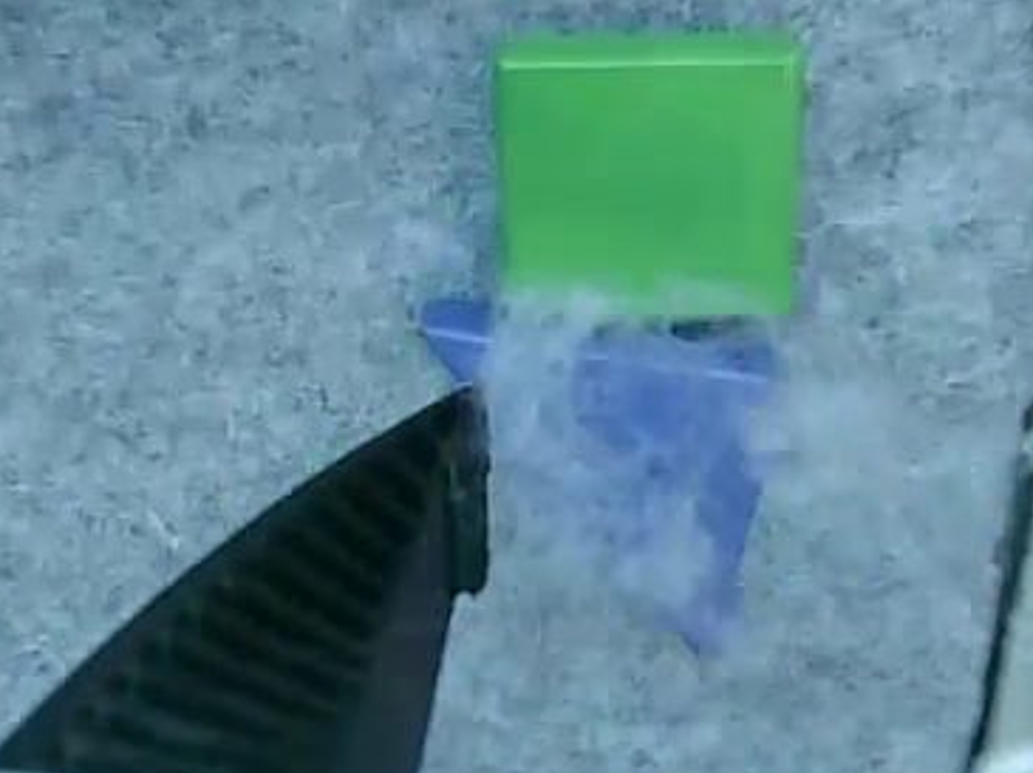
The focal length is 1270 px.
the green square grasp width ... 3 cm
